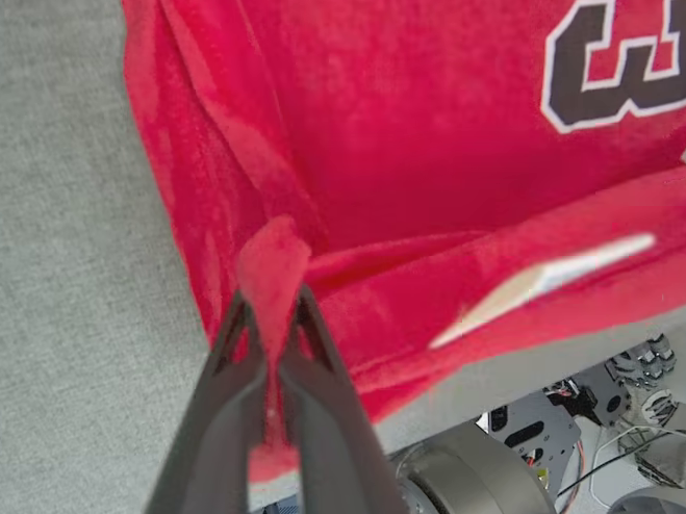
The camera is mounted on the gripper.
1. What's farther from the viewpoint: the spot at pixel (33, 53) or the spot at pixel (474, 74)? Tell me briefly.
That would be the spot at pixel (474, 74).
2. Calculate the distance from the spot at pixel (474, 74) to the spot at pixel (513, 159). (in centimetres) Tell me briefly.
Straight line: 3 centimetres.
3. Please compute the straight-line distance between the spot at pixel (33, 53) and the spot at pixel (75, 84). (in centimetres) Tell me briefly.
It comes to 1 centimetre.
4. What's the range from the camera to the spot at pixel (326, 65)? (in centimetres) Tell me briefly.
It's about 13 centimetres away.
5. So how far away from us is the spot at pixel (55, 280) in this picture? (in centimetres) Tell me briefly.
Close to 13 centimetres.
6. Pick the nearer of the spot at pixel (11, 105) and the spot at pixel (513, 159). Tell me briefly.
The spot at pixel (11, 105) is the nearer one.
7. For this image, determine the depth of the spot at pixel (75, 84). (in centimetres) Tell me briefly.
I'd estimate 11 centimetres.
8. Determine the distance from the spot at pixel (326, 65) to the spot at pixel (11, 105). (in centimetres) Tell me briefly.
I get 8 centimetres.
